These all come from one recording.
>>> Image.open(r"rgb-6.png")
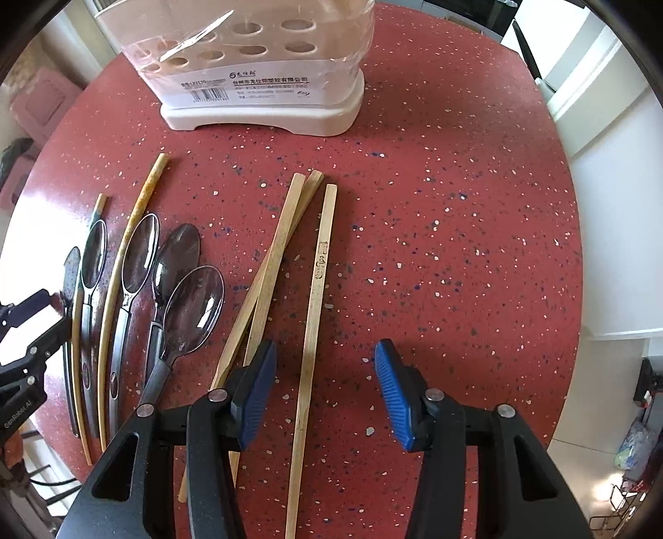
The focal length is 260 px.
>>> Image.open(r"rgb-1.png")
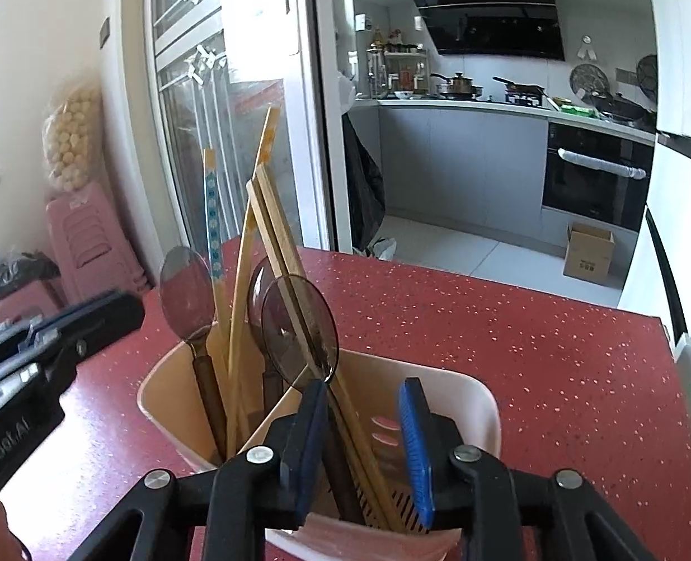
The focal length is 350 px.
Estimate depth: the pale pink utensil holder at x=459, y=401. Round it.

~5 inches

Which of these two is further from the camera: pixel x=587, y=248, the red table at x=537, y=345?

Pixel x=587, y=248

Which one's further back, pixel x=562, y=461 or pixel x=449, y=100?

Pixel x=449, y=100

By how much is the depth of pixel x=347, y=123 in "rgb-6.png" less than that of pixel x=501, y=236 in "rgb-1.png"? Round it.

66 inches

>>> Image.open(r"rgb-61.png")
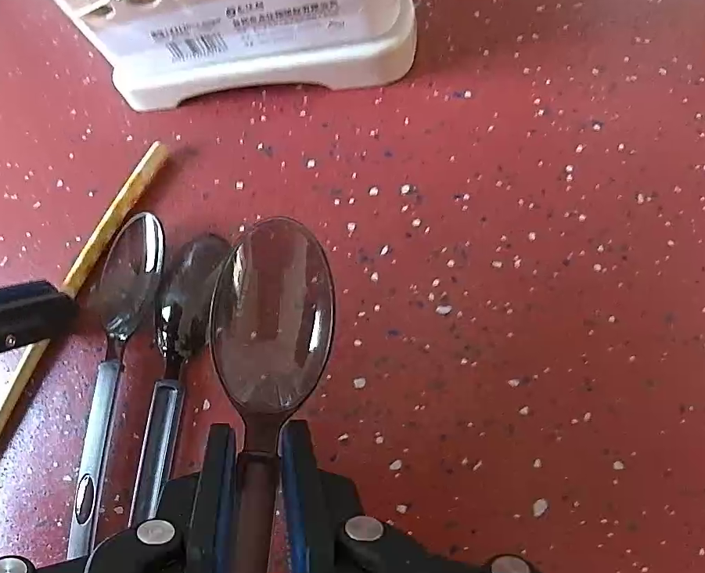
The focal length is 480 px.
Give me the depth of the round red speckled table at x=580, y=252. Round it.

~6 inches

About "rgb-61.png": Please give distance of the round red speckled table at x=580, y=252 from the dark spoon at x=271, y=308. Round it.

~4 inches

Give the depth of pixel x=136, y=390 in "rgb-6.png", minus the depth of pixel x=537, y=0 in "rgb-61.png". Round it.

-4 inches

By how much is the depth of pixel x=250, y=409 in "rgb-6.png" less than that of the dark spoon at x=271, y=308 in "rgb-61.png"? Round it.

2 inches

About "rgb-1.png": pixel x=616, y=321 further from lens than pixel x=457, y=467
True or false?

True

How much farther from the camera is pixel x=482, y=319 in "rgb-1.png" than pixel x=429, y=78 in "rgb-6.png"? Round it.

8 inches

